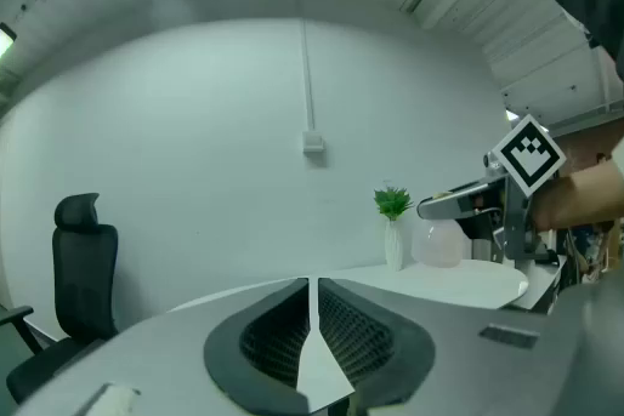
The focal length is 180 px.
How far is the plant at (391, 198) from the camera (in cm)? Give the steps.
True span ≈ 12.2 cm
Opposite edges: (388, 187), (398, 216)
Span in pixels = √((398 − 388)² + (216 − 187)²) = 31 px
Distance from the camera = focal length × true span ÷ span in pixels = 180 × 12.2 ÷ 31 = 70.8 cm
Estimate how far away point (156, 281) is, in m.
0.658
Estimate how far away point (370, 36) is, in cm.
94.2
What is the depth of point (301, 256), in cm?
76.9
